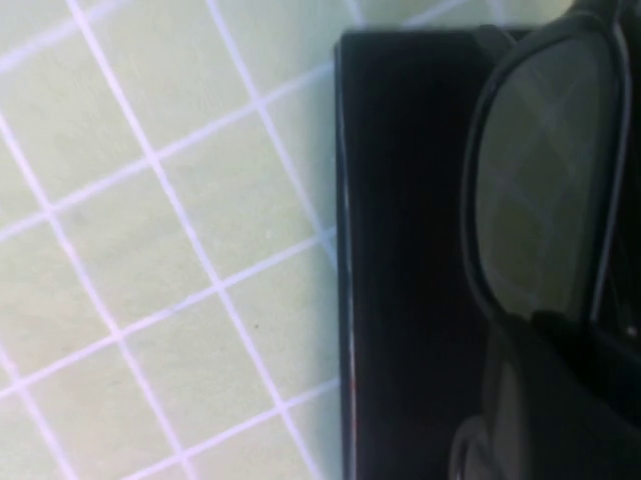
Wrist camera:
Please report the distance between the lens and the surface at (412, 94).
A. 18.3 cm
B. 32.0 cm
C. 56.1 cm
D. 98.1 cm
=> A. 18.3 cm
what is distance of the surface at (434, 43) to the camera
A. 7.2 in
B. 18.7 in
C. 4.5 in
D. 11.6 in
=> A. 7.2 in
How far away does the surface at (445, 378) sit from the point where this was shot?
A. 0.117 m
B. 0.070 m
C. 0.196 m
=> C. 0.196 m
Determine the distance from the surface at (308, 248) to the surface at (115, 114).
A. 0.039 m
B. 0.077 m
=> B. 0.077 m
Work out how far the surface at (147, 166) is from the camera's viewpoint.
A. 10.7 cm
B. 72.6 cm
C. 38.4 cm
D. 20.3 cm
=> D. 20.3 cm
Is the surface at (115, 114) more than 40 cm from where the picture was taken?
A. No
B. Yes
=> A. No
